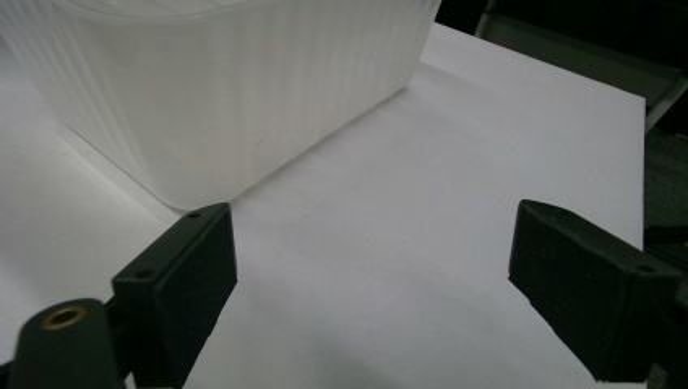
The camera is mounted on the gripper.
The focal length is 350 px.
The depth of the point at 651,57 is 136 cm.
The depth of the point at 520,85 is 34 cm.
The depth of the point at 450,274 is 17 cm.
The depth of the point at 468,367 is 14 cm.
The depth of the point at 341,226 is 18 cm.
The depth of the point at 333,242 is 17 cm.
